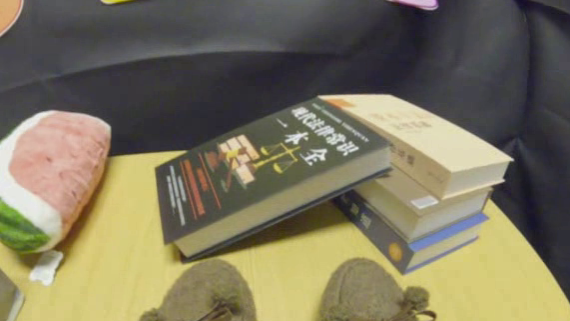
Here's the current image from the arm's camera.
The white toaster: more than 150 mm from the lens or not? I don't see any white toaster in this image.
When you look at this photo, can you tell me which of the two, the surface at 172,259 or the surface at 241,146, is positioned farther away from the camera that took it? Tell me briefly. The farther one is the surface at 241,146.
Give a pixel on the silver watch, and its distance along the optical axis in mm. I can't spot any silver watch.
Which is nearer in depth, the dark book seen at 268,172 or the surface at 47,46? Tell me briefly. The dark book seen at 268,172, it seems.
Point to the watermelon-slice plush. 43,178
